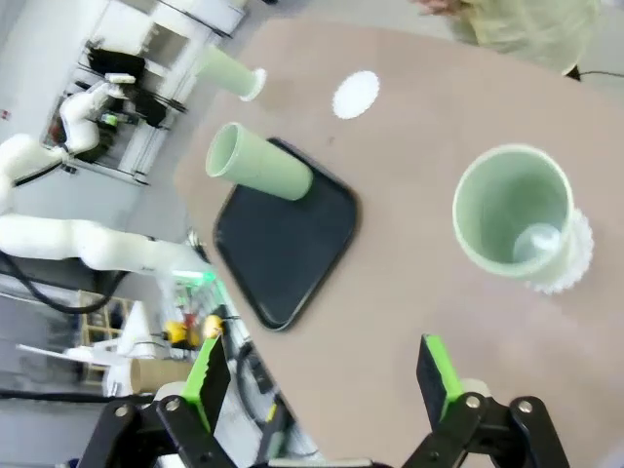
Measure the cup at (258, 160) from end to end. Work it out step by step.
Physical span ≈ 17.4 cm
Edge pixels: (211, 146), (312, 176)
Apparent span = √((312 − 211)² + (176 − 146)²) = 105 px
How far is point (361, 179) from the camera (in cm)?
51.8
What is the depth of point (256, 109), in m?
0.791
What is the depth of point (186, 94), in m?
3.802
